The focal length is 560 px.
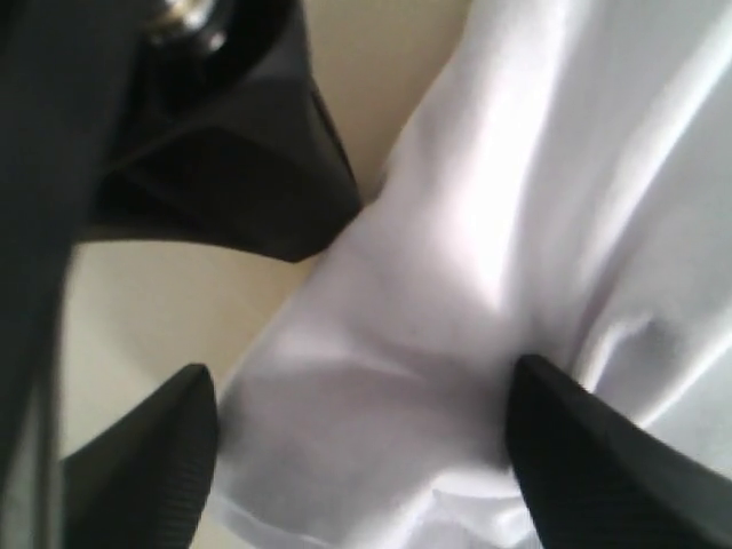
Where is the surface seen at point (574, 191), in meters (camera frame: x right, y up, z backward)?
(0.041, 0.011, -0.109)

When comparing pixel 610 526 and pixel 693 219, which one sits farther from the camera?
pixel 693 219

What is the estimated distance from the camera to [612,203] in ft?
0.351

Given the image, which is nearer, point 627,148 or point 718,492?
point 718,492

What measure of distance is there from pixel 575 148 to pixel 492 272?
0.029m

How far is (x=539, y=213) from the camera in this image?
112 mm

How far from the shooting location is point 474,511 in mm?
120

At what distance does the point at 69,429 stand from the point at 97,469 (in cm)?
10.4

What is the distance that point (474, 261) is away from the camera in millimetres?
114

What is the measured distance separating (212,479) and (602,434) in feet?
0.244

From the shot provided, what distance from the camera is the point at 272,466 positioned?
0.388 feet

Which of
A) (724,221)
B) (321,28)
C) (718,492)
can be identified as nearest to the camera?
(718,492)

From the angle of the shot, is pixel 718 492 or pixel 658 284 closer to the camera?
pixel 718 492

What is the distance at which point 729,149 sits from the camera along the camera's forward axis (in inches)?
4.11

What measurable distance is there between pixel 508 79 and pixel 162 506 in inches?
3.76

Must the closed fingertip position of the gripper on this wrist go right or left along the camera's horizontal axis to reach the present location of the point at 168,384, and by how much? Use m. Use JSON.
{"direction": "left", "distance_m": 0.038}

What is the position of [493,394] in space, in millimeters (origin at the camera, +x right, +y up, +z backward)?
(27, -30, -118)

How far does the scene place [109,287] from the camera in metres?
0.157

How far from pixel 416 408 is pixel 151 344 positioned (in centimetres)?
7.9

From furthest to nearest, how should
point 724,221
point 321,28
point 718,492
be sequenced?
point 321,28, point 724,221, point 718,492

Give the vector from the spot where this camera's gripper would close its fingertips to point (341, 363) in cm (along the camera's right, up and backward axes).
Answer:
(-0.6, 0.9, -0.2)

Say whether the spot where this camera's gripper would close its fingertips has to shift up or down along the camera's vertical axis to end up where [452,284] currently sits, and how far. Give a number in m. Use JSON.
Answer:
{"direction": "up", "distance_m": 0.027}

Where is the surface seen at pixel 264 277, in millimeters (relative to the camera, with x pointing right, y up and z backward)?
(-25, -7, -144)

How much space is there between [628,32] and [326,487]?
10.7 centimetres

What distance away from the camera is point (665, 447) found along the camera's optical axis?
82 mm

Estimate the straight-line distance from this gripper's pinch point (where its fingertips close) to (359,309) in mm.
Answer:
21

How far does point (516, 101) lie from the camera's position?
10.8 cm
